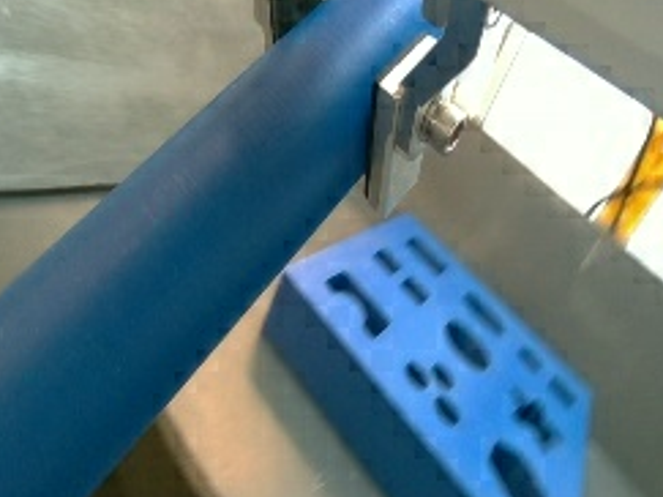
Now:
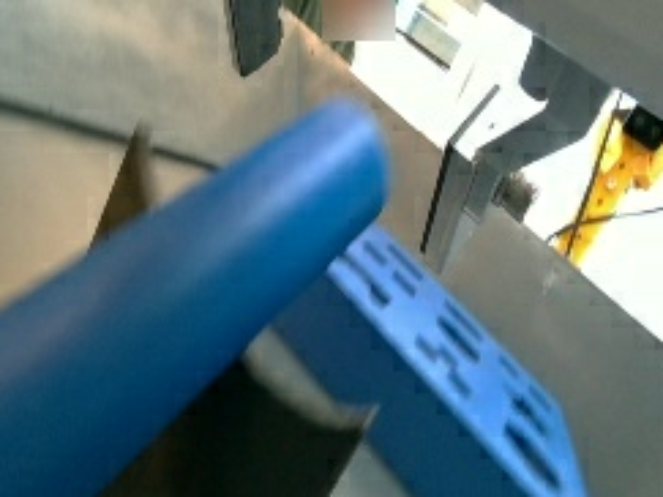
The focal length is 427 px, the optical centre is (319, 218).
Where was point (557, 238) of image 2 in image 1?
[606, 204]
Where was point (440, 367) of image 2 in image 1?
[429, 396]
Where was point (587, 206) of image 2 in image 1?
[641, 167]
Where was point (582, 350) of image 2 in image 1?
[624, 331]
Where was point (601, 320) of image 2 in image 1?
[647, 300]
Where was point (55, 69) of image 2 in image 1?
[86, 145]
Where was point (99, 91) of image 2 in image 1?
[126, 150]
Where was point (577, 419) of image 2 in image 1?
[615, 400]
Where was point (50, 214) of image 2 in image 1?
hidden
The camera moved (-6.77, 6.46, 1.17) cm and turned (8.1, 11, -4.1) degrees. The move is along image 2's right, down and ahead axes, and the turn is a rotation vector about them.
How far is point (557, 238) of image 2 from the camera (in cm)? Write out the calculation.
Match in image 1: (606, 204)
Lens distortion: small
With the camera's turn undone = (606, 204) rotated by (-8.1, -11, 4.1) degrees = (499, 279)
Shift in x = 499 - 557 = -58 px
Pixels from centre = 499 - 319 = 180 px
Depth = (focal length × move right - pixels from centre × move ahead) / shift = (427 × (-6.77) - 180 × 1.17) / (-58) = (-2890.79 - 210.6) / (-58) = -3101.39 / (-58) = 53.5 cm
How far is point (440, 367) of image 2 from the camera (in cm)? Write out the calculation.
Match in image 1: (429, 396)
Lens distortion: small, but non-square pixels can throw off triangulation
Depth ≈ 27.6 cm
